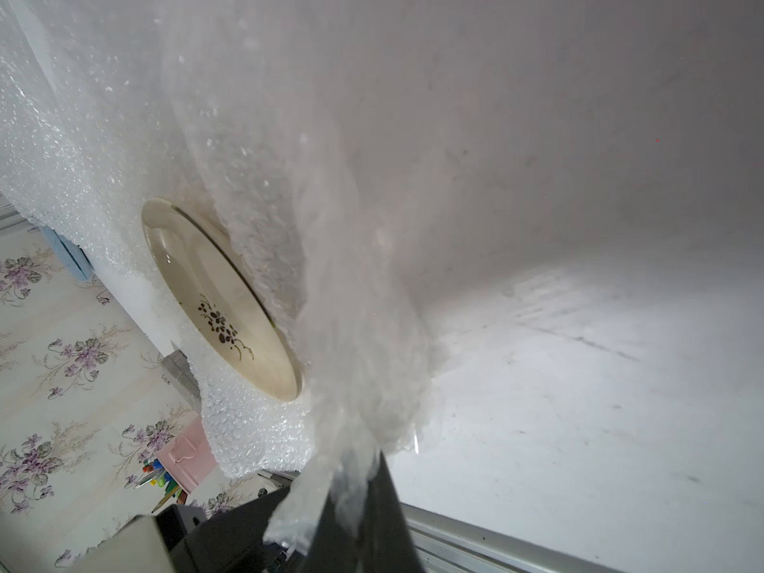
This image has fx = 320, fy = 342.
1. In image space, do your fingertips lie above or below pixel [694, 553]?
above
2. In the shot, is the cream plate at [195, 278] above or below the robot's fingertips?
above
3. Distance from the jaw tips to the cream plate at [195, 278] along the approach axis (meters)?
around 0.161 m
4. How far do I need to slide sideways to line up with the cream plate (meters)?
left 0.127 m
